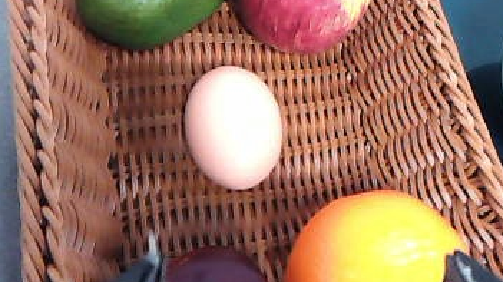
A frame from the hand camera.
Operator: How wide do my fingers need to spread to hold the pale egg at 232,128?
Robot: roughly 4.3 centimetres
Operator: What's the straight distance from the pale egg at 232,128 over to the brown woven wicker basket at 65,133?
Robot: roughly 6.8 centimetres
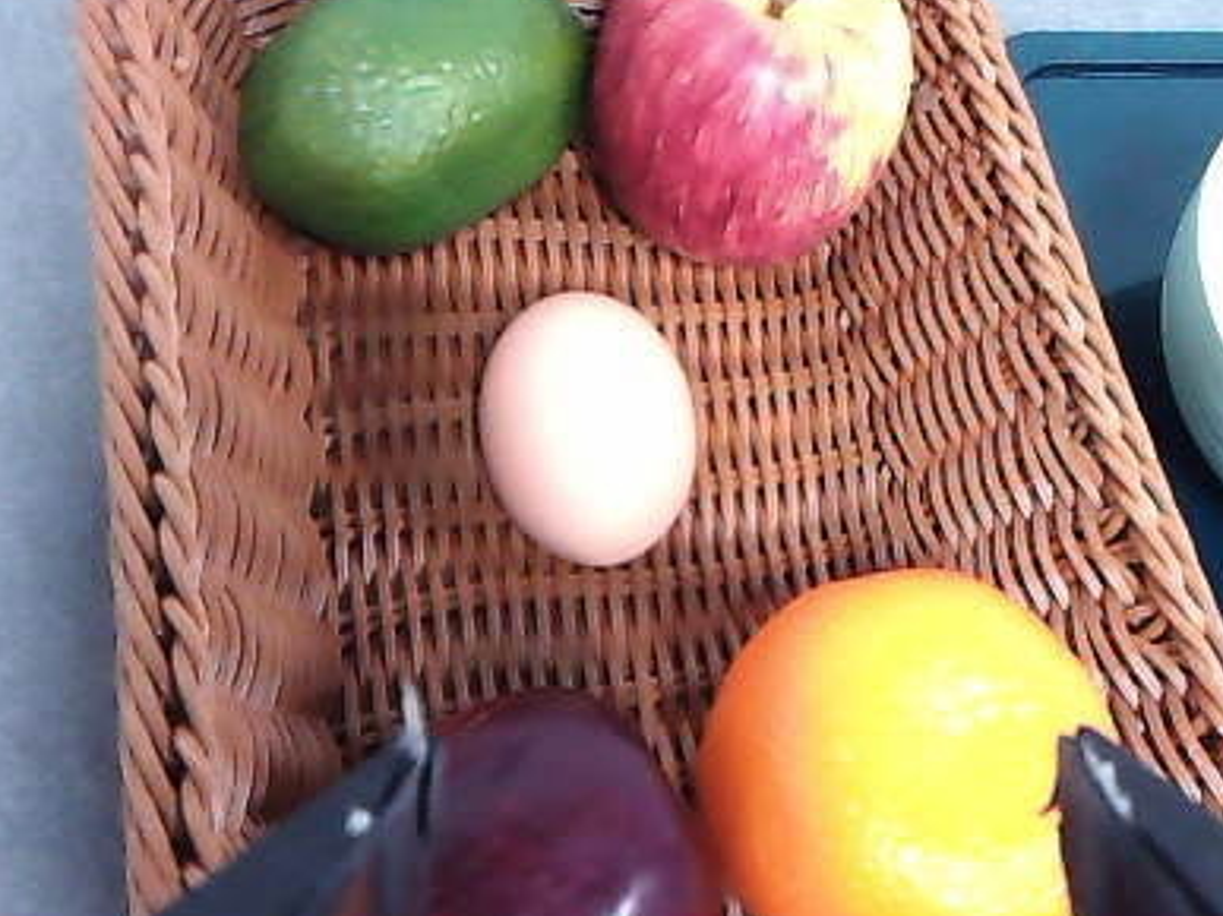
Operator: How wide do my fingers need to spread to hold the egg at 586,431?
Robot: roughly 4.3 centimetres
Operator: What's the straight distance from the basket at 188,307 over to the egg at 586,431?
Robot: roughly 7.5 centimetres
